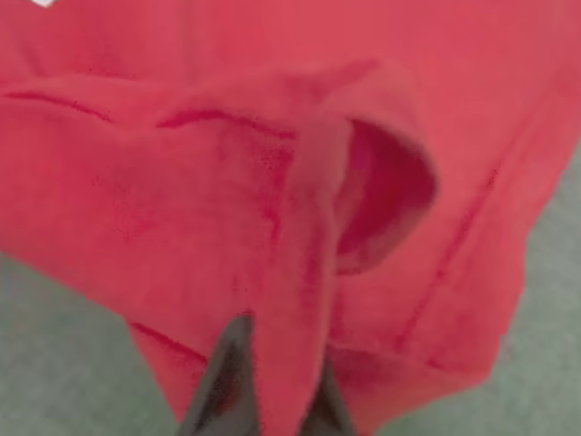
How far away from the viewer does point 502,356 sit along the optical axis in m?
0.172

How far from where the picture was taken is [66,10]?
0.612 feet

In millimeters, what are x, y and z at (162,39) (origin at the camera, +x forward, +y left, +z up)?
(184, 37, 52)

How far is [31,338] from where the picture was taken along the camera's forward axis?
0.477 ft

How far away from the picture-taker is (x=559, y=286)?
18.7cm

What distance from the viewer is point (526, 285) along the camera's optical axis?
0.184 meters

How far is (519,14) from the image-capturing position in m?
0.221

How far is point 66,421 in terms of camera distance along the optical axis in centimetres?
14.0

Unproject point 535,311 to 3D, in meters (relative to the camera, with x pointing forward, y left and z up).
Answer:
(0.181, -0.068, -0.026)

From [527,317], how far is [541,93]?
7.8 centimetres

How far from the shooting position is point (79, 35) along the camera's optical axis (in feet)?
0.599

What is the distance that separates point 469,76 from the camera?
209 millimetres

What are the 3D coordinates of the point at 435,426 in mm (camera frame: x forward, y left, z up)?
(159, -36, -52)
